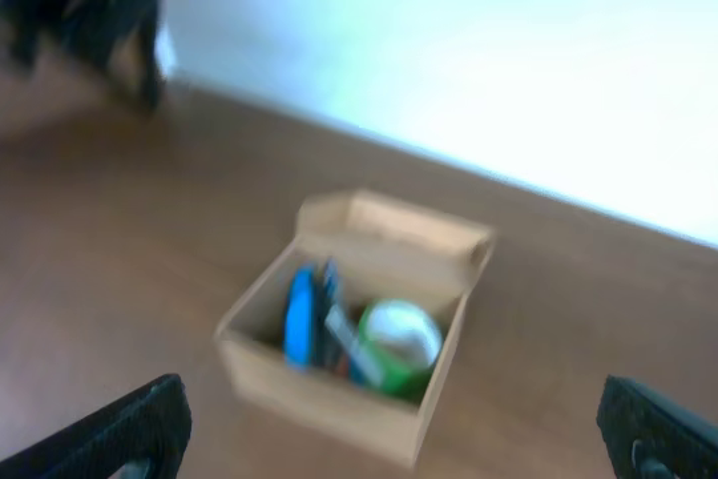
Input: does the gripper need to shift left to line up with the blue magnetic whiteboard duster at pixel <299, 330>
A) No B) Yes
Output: B)
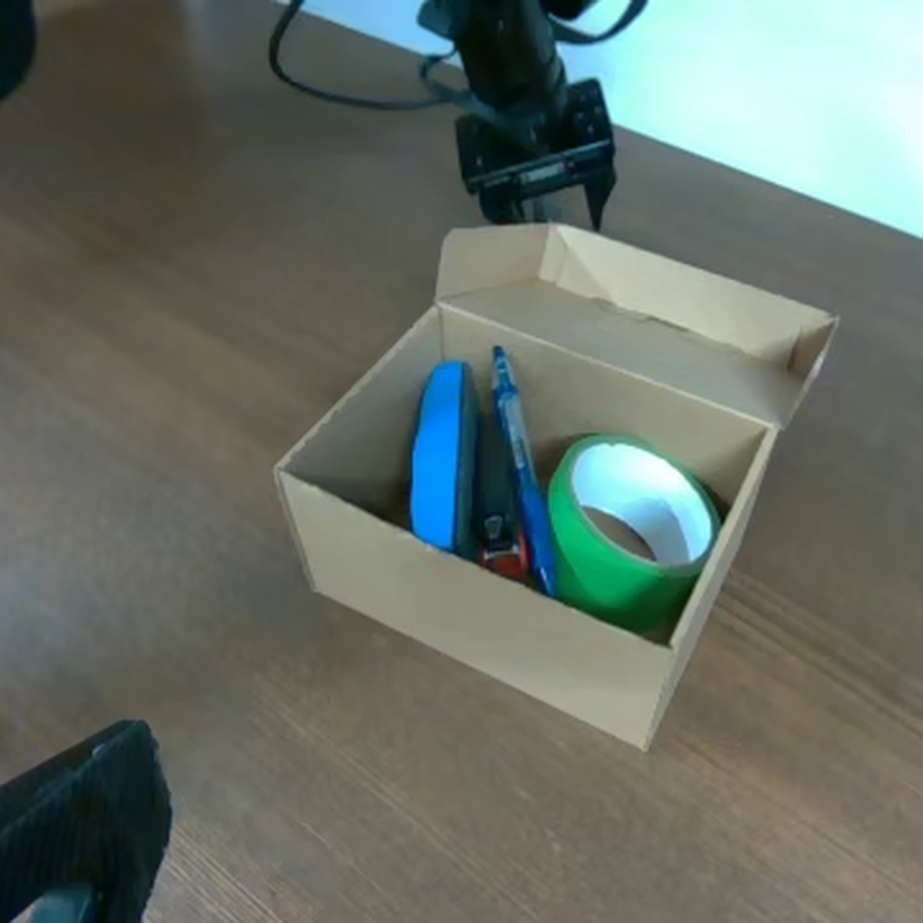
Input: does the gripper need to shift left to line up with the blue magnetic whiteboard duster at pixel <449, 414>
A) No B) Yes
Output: B)
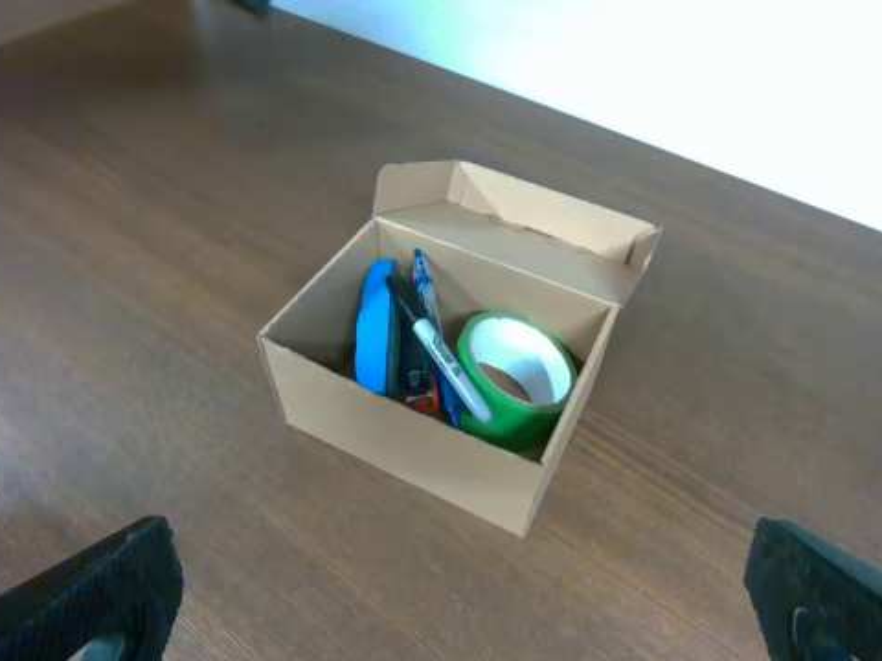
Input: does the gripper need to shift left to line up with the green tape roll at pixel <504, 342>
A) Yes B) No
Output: B)
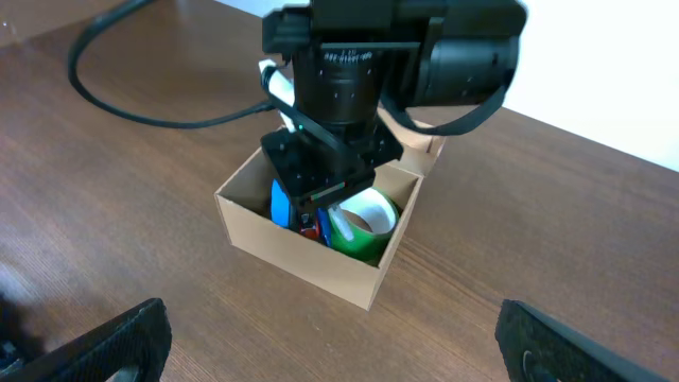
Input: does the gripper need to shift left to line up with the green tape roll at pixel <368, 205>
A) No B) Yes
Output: A)
